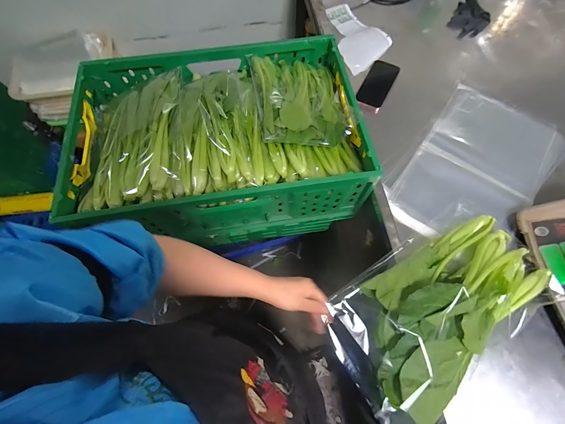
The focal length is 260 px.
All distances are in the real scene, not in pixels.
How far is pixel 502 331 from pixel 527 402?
0.109 m

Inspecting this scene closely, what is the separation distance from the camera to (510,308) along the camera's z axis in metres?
0.462

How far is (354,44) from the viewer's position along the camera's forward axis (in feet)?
2.320

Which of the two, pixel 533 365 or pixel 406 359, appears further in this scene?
pixel 533 365

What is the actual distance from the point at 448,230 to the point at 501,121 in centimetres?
36.0

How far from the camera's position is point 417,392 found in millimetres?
378

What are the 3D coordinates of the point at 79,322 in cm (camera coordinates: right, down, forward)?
(-11.8, 6.4, 15.1)

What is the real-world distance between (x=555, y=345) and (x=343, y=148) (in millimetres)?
534

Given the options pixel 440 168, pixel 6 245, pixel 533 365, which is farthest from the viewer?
pixel 440 168

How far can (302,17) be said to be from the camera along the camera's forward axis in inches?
41.38

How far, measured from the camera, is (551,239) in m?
0.490

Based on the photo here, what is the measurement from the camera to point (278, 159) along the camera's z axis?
50.6 cm

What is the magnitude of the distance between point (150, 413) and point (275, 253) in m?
1.162

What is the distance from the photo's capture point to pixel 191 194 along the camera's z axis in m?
0.487

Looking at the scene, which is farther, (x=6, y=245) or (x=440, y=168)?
(x=440, y=168)

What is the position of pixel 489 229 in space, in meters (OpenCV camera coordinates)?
(0.410, 0.034, 0.514)

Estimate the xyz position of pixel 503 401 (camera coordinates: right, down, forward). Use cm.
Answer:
(36.9, 31.8, 43.3)

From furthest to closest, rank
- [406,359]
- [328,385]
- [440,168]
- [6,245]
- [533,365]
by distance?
[328,385]
[440,168]
[533,365]
[406,359]
[6,245]

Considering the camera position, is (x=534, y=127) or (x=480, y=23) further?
(x=480, y=23)

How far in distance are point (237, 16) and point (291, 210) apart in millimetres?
1416

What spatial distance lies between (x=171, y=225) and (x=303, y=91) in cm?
41.2

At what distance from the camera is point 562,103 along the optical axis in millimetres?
652

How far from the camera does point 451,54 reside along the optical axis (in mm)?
751
